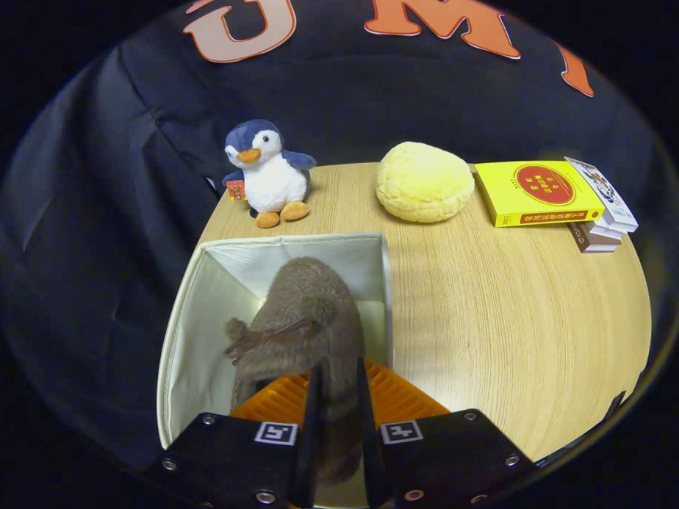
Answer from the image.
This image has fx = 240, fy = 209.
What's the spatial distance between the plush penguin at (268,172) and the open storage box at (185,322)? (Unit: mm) About 303 millimeters
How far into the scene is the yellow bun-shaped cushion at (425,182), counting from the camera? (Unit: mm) About 322 millimeters
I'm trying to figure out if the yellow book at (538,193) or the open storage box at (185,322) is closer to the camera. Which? The open storage box
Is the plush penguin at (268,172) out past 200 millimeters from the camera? Yes
